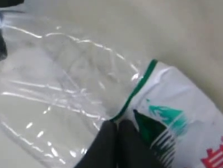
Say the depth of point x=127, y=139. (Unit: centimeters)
9.8 centimeters
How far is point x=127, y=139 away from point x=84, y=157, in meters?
0.018 meters
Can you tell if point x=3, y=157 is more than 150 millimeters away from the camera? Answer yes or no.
yes
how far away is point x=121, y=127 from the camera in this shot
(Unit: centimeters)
10.9 centimeters
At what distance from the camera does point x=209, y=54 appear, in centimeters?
8.8 centimeters
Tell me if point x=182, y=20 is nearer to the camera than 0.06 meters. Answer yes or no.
no
